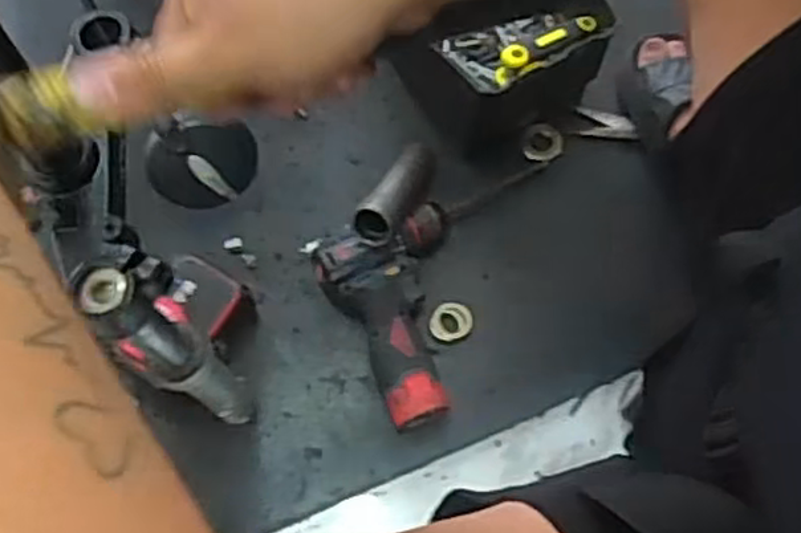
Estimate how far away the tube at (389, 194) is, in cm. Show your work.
Opposite edges: (432, 152), (362, 239)
Physical size ≈ 10.7 cm
Size in the image = √((432 − 362)² + (239 − 152)²) = 112 px
Focal length ≈ 880 px
Depth = focal length × physical size ÷ size in the image = 880 × 10.7 ÷ 112 = 84.1 cm
